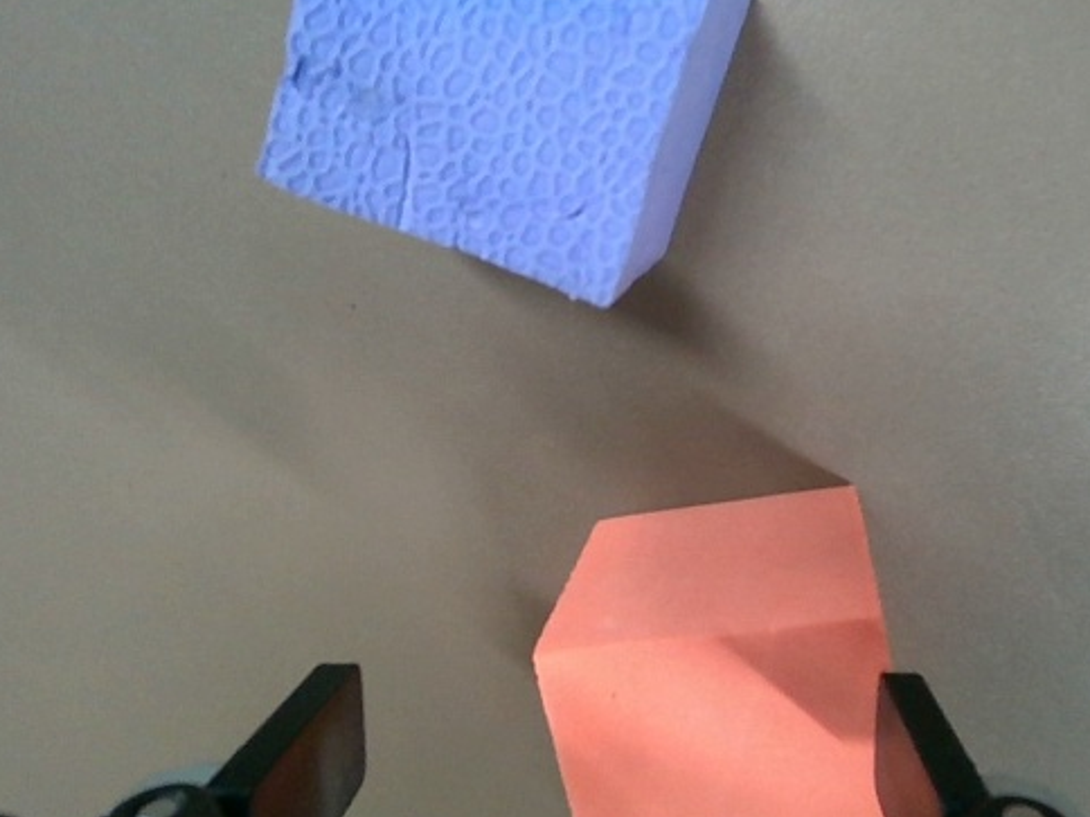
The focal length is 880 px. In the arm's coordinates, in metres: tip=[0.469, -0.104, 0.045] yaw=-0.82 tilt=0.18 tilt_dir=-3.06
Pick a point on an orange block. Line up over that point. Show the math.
Orange block: pixel (726, 716)
Spot straight below the gripper: (621, 715)
Gap right in the picture: about 0.020 m
Gap up in the picture: about 0.006 m
Picture right, in the arm's axes = (cos(yaw), sin(yaw)) = (cos(-0.82), sin(-0.82)) = (0.682, -0.731)
Picture up, in the arm's axes = (-sin(yaw), cos(yaw)) = (0.731, 0.682)
Move = gap right * picture right + gap up * picture up = 0.020 * (0.682, -0.731) + 0.006 * (0.731, 0.682) = (0.018, -0.011) m
Goal = tip + move = (0.469, -0.104) + (0.018, -0.011) = (0.487, -0.115) m
Length of the move = sqrt(0.018^2 + (-0.011)^2) = 0.021 m
Lined up before moving (within 0.02 m)? 0.021 >= 0.02, so no
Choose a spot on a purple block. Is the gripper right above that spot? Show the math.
Purple block: pixel (498, 59)
Spot straight below the gripper: (621, 715)
Gap right in the picture: about -0.012 m
Gap up in the picture: about 0.116 m
Picture right, in the arm's axes = (cos(yaw), sin(yaw)) = (cos(-0.82), sin(-0.82)) = (0.682, -0.731)
Picture up, in the arm's axes = (-sin(yaw), cos(yaw)) = (0.731, 0.682)
Move = gap right * picture right + gap up * picture up = -0.012 * (0.682, -0.731) + 0.116 * (0.731, 0.682) = (0.077, 0.088) m
Goal = tip + move = (0.469, -0.104) + (0.077, 0.088) = (0.546, -0.016) m
Length of the move = sqrt(0.077^2 + 0.088^2) = 0.117 m
Lined up (within 0.02 m)? 0.117 >= 0.02, so no
